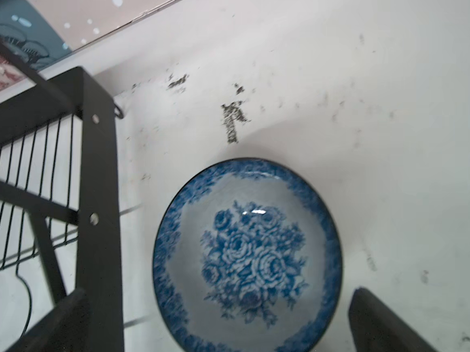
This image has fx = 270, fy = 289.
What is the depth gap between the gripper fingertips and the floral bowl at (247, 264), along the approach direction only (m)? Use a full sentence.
The fingertips would draw even with the floral bowl at (247, 264) after a forward move of 0.089 m.

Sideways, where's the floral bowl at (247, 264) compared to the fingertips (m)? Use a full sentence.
The off-center distance of the floral bowl at (247, 264) from the gripper centerline is 0.023 m to the right.

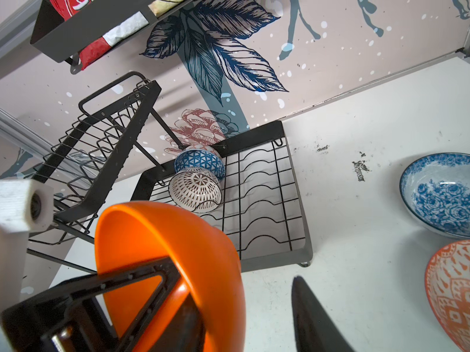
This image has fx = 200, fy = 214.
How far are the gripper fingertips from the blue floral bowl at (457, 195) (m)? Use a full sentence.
The blue floral bowl at (457, 195) lies roughly 0.352 m from the fingertips.

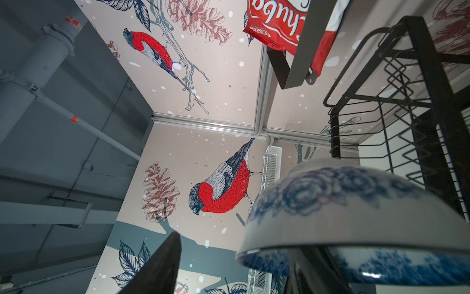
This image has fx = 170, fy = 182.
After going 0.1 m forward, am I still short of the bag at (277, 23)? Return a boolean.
true

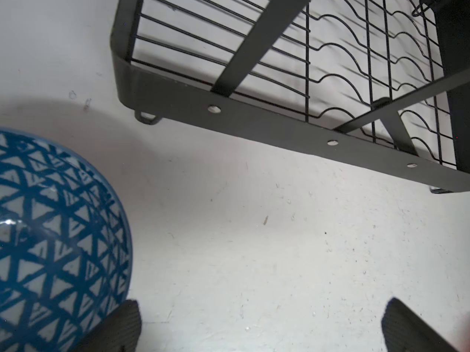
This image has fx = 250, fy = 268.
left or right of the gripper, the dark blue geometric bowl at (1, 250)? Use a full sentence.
Relative to the end effector, the dark blue geometric bowl at (1, 250) falls on the left.

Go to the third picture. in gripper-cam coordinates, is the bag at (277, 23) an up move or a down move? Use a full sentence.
To aim directly at the bag at (277, 23), the end effector must shift, in its own camera frame, up.

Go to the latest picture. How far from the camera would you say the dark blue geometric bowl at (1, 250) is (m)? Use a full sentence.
The distance from the camera to the dark blue geometric bowl at (1, 250) is 0.136 m.

